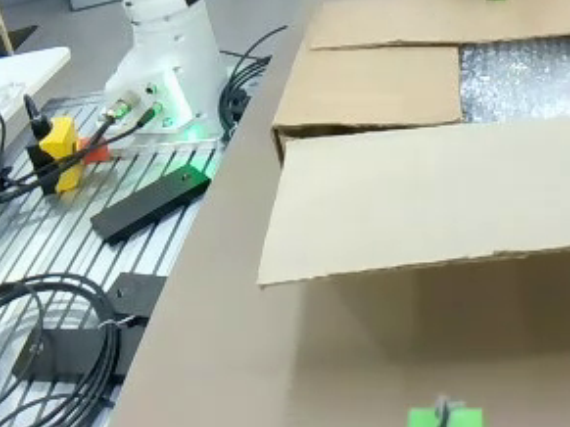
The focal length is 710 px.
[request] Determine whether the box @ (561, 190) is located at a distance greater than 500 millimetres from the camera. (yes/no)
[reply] no
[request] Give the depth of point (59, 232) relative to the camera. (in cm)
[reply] 87.8
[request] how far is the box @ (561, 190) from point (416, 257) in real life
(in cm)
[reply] 8.8
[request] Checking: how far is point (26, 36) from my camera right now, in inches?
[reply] 165.2
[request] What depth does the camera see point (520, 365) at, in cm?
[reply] 37.8
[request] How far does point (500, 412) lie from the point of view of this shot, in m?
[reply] 0.356
